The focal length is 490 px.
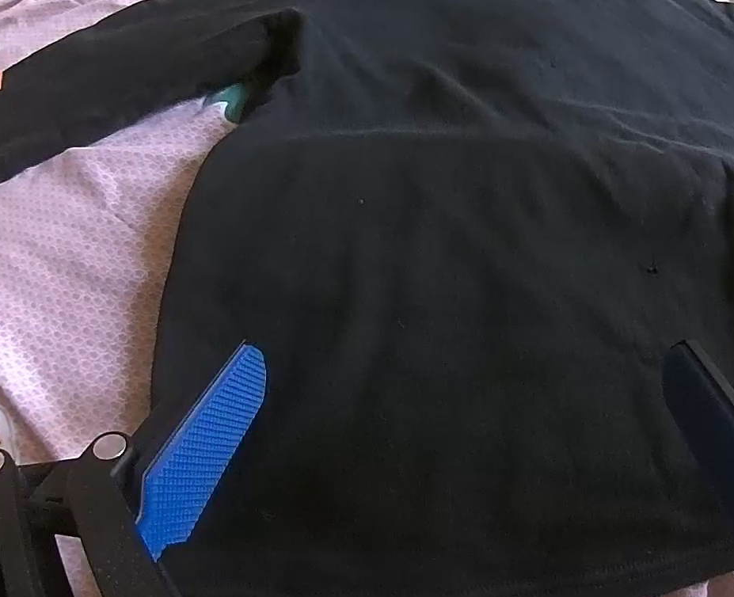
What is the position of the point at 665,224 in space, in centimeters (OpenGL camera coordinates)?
(12.8, 2.9, -18.0)

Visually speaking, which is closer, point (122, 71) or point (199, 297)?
point (199, 297)

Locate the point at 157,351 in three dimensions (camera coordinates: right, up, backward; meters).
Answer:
(-0.076, -0.021, -0.166)

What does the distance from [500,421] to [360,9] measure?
0.24m

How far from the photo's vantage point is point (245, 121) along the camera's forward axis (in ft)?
0.67

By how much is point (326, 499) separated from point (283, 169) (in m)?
0.12

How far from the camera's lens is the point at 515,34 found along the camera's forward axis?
254mm

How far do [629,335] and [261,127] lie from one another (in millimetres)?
174

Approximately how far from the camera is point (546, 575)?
14.0 cm

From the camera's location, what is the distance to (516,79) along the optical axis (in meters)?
0.23

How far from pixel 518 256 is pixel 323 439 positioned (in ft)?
0.32

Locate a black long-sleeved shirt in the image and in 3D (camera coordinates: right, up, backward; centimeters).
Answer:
[501, 184], at (5.5, 4.6, -19.0)

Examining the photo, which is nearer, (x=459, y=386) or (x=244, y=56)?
(x=459, y=386)

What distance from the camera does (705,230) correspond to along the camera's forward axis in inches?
7.00

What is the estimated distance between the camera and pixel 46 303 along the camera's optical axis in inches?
7.07

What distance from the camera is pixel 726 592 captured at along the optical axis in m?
0.13

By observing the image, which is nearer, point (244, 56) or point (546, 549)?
point (546, 549)

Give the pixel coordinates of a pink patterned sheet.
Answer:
(26, 279)

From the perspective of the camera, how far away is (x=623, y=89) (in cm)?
23.5
